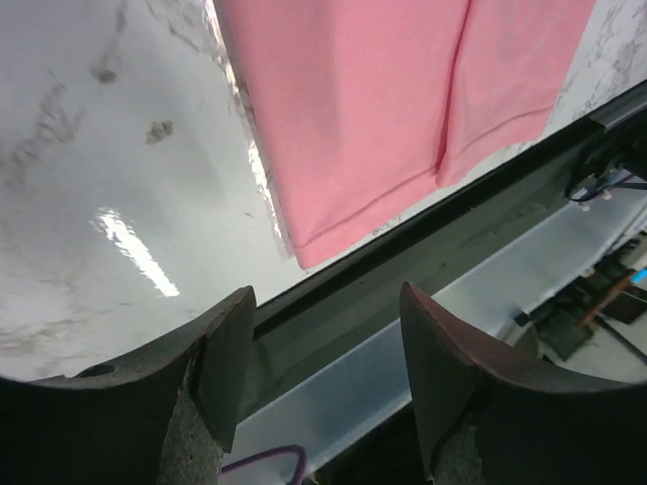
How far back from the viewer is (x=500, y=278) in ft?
1.739

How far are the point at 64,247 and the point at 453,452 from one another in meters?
0.148

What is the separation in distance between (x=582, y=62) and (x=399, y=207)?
0.553 ft

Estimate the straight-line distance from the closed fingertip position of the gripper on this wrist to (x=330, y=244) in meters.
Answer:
0.079

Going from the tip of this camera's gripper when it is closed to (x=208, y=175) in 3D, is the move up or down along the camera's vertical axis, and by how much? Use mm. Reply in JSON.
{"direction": "up", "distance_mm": 47}

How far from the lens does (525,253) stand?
515 mm

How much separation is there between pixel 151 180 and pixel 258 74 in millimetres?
56

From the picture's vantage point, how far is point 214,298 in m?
0.221

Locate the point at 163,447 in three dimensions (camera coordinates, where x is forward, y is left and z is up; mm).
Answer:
(69, 29, -36)

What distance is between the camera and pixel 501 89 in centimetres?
23.1

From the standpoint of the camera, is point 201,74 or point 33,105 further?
point 201,74

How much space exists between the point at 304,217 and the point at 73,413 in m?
0.162

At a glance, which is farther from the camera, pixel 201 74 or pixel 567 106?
pixel 567 106

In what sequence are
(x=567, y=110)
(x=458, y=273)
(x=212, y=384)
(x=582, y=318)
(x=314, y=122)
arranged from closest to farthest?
(x=212, y=384) < (x=314, y=122) < (x=567, y=110) < (x=458, y=273) < (x=582, y=318)

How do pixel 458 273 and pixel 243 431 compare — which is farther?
pixel 458 273

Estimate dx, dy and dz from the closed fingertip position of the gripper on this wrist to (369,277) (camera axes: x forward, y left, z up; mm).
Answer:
(159, -33, -7)

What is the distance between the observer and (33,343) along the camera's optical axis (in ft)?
0.561

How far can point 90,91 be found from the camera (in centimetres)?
11.8

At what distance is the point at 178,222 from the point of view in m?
0.170

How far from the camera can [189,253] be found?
18.7cm

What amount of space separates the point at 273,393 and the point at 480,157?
0.847 ft

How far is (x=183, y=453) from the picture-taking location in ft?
0.259

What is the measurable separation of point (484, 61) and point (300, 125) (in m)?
0.111

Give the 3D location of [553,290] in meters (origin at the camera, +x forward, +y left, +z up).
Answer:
(0.861, -0.490, -0.101)

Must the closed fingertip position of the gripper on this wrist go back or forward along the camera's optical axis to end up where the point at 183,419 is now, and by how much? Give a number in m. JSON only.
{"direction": "back", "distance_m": 0.071}

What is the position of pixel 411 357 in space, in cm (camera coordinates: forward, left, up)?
(12.8, -2.7, -3.7)

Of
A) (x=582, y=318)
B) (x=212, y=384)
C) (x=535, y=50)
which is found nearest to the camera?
(x=212, y=384)
